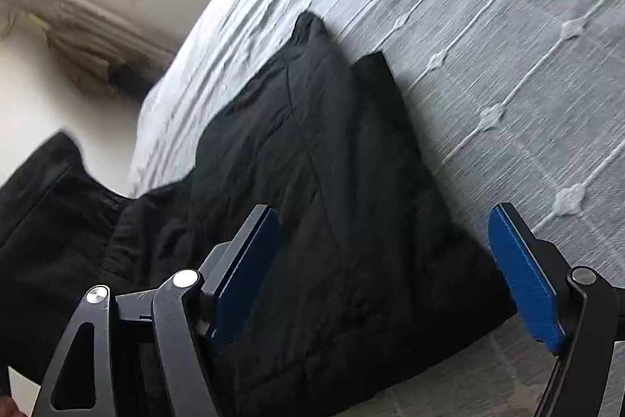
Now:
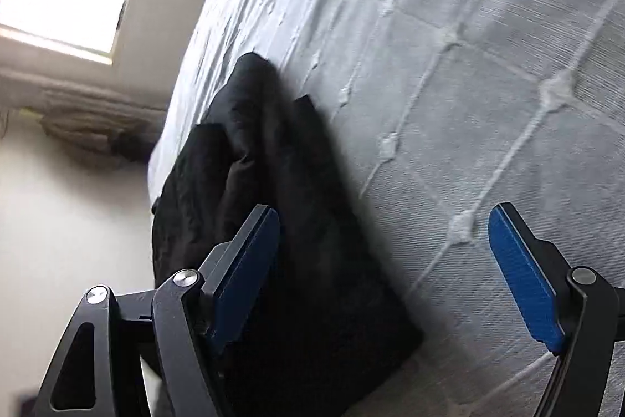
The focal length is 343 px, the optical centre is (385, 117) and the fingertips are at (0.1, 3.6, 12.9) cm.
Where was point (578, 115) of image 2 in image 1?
out of view
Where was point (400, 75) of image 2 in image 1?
[514, 52]
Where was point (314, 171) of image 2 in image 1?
[383, 131]
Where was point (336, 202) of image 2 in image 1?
[409, 166]
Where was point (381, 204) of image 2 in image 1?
[473, 171]
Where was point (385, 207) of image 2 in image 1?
[477, 174]
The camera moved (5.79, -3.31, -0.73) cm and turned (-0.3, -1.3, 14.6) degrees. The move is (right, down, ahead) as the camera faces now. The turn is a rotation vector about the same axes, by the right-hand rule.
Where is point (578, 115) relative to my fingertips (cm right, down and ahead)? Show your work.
Same point in image 1: out of view, so can't triangulate
Depth by eye: about 11.0 cm
Right of the camera: about 7.0 cm
Down from the camera: about -0.1 cm
From the fingertips = (right, down, depth) - fingertips = (7.0, -0.1, 11.0) - (0.1, 3.6, 12.9) = (6.9, -3.7, -1.9) cm
If I closed now, would that point be between the fingertips? no
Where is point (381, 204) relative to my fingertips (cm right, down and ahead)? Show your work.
Same point in image 1: (473, 171)
Lens distortion: small
Corrected for the turn = (473, 171) rotated by (0.3, 1.3, -14.6) degrees = (492, 144)
Parallax in x = 492 - 381 = 111 px
Pixels from centre = 492 - 385 = 107 px
Depth = (focal length * move right - pixels from centre * move ahead) / parallax = (343 * 5.79 - 107 * (-0.73)) / 111 = (1985.97 - (-78.11)) / 111 = 2064.08 / 111 = 18.6 cm
Right of the camera = (x - centre x) * depth / focal length = (381 - 385) * 18.6 / 343 = -0.2 cm
Down from the camera = (y - centre y) * depth / focal length = (204 - 117) * 18.6 / 343 = 4.7 cm
From the fingertips = (right, down, depth) - fingertips = (-0.2, 4.7, 18.6) - (0.1, 3.6, 12.9) = (-0.3, 1.1, 5.7) cm
If I closed now, would that point be between the fingertips? no
